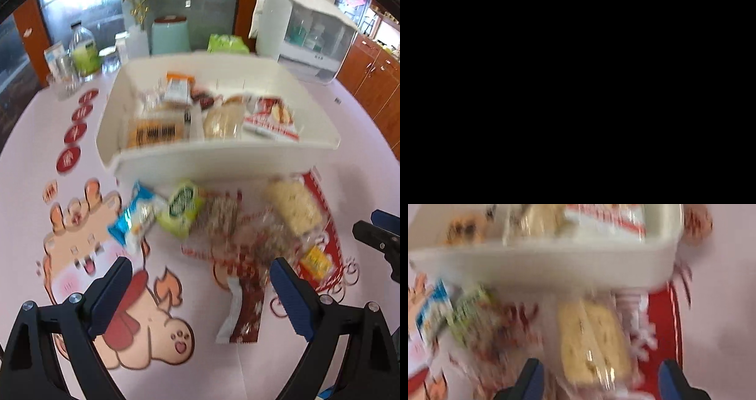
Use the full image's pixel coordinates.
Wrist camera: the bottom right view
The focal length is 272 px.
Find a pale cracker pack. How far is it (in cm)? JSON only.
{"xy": [594, 339], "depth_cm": 22.0}
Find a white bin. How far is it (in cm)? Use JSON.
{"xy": [547, 264], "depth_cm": 22.9}
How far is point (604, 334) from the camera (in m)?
0.22
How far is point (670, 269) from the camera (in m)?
0.23
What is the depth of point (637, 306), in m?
0.26
